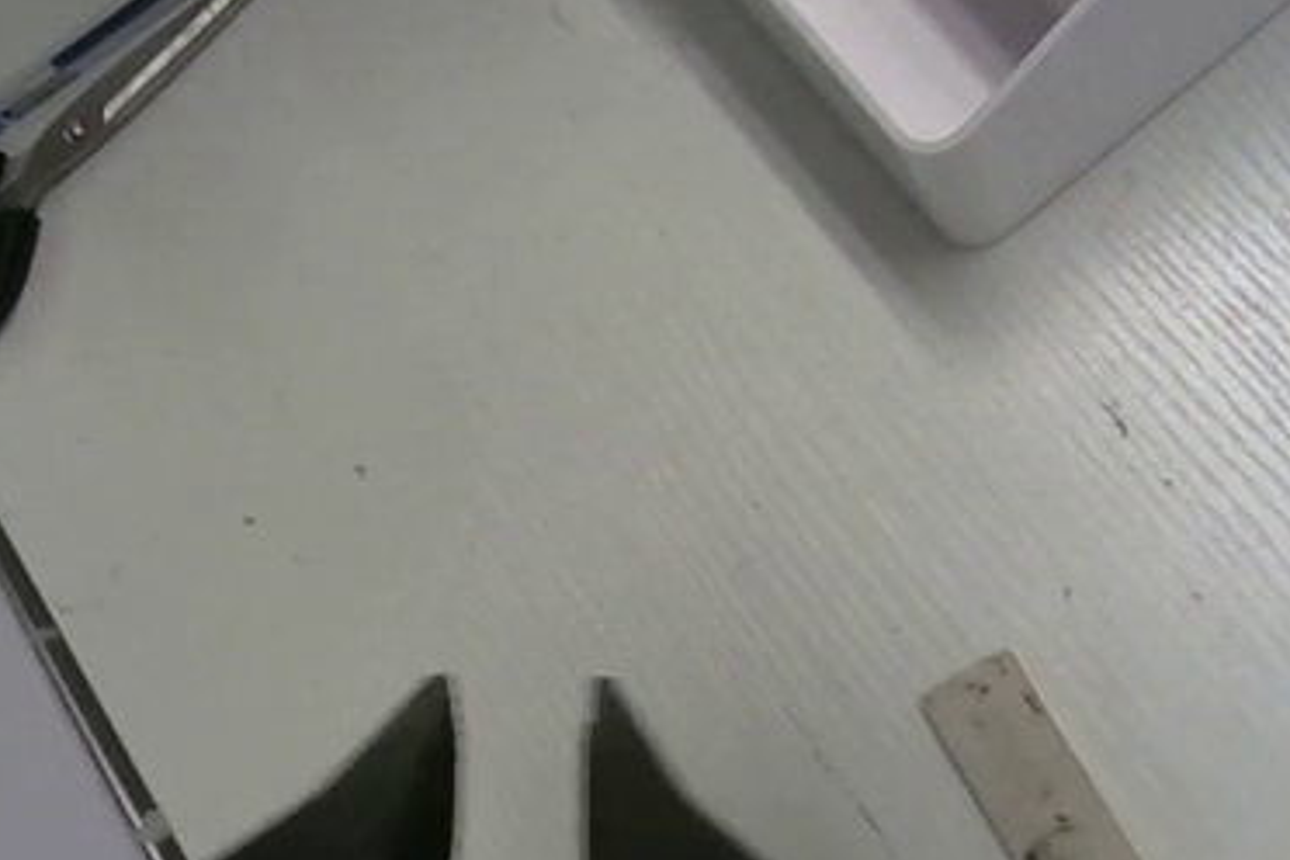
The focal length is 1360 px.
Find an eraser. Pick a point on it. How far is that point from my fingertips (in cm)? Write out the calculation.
Where the fingertips would meet: pixel (518, 713), depth ≈ 14.9 cm
Eraser: pixel (1035, 788), depth ≈ 27.6 cm
Forward = object depth - fingertip depth = 27.6 - 14.9 = 12.7 cm
Right of the fingertips ≈ 10.0 cm
Down from the fingertips ≈ 3.0 cm
Straight-line distance = √(forward² + right² + down²) = √(12.7² + 10.0² + 3.0²) = 16.4 cm
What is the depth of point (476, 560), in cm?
32.8
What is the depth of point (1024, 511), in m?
0.283
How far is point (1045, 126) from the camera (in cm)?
23.7
